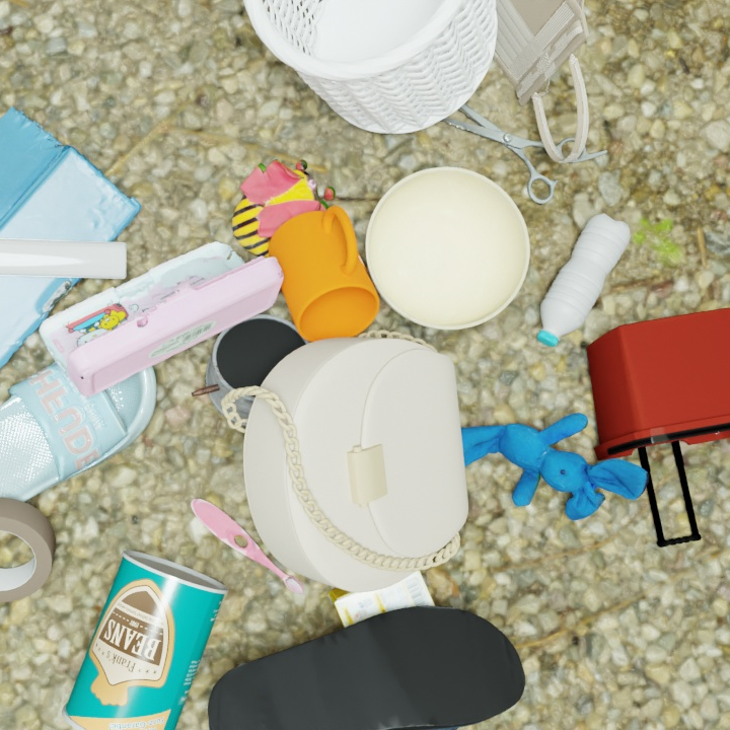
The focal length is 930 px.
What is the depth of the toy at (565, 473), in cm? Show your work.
Edge pixels: (461, 429), (645, 487)
Real span ≈ 17.9 cm
Span in the image = sqrt((645 - 461)^2 + (487 - 429)^2) = 193 px
Distance = focal length * real span / span in the image = 930 * 17.9 / 193 = 86.3 cm
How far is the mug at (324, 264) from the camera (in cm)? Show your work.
Edge pixels: (301, 214), (347, 337)
Real span ≈ 11.8 cm
Span in the image = sqrt((347 - 301)^2 + (337 - 214)^2) = 131 px
Distance = focal length * real span / span in the image = 930 * 11.8 / 131 = 83.8 cm
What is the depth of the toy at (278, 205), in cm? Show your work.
Edge pixels: (233, 236), (311, 176)
Real span ≈ 9.4 cm
Span in the image = sqrt((311 - 233)^2 + (236 - 176)^2) = 98 px
Distance = focal length * real span / span in the image = 930 * 9.4 / 98 = 89.2 cm
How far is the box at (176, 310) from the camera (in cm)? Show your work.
Edge pixels: (58, 362), (273, 258)
Real span ≈ 21.1 cm
Span in the image = sqrt((273 - 58)^2 + (362 - 258)^2) = 239 px
Distance = focal length * real span / span in the image = 930 * 21.1 / 239 = 82.1 cm
